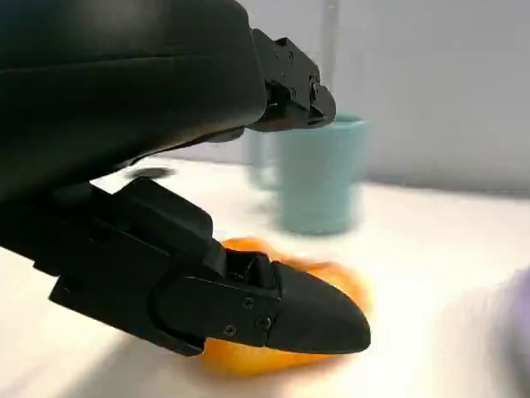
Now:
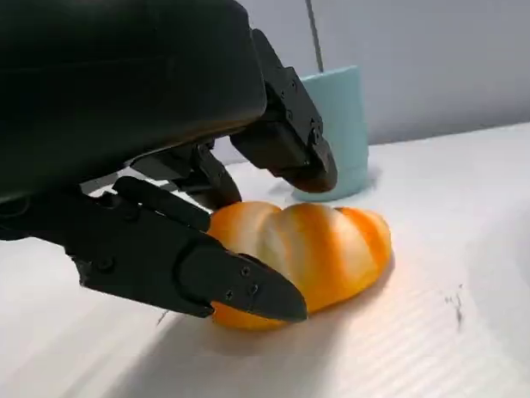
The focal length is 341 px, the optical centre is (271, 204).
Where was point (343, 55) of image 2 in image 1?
[349, 95]
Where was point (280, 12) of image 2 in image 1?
[302, 37]
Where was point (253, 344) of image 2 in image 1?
[227, 378]
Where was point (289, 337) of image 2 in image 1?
[261, 378]
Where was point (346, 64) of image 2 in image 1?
[350, 103]
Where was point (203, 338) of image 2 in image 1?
[180, 361]
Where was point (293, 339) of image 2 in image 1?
[264, 381]
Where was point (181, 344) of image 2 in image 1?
[159, 363]
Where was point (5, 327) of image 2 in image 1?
out of view
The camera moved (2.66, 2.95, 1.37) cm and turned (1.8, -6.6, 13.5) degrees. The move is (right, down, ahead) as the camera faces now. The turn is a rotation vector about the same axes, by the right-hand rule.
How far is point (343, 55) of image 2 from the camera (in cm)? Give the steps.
Same point in image 1: (349, 95)
Lens distortion: small
With the camera's turn undone = (349, 95) rotated by (-1.8, 6.6, -13.5) degrees = (363, 84)
Disparity in y = 84 - 55 = 29 px
Pixels from centre = 84 - 204 = -120 px
Depth = (focal length * move down - pixels from centre * move ahead) / disparity = (341 * 2.95 - (-120) * 1.37) / 29 = (1005.95 - (-164.4)) / 29 = 1170.35 / 29 = 40.4 cm
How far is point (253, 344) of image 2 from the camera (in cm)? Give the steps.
Same point in image 1: (227, 378)
Lens distortion: small
With the camera's turn undone = (227, 378) rotated by (-1.8, 6.6, -13.5) degrees = (309, 392)
Disparity in x = 309 - 253 = 56 px
Pixels from centre = 309 - 271 = 38 px
Depth = (focal length * move right - pixels from centre * move ahead) / disparity = (341 * 2.66 - 38 * 1.37) / 56 = (907.06 - 52.06) / 56 = 855 / 56 = 15.3 cm
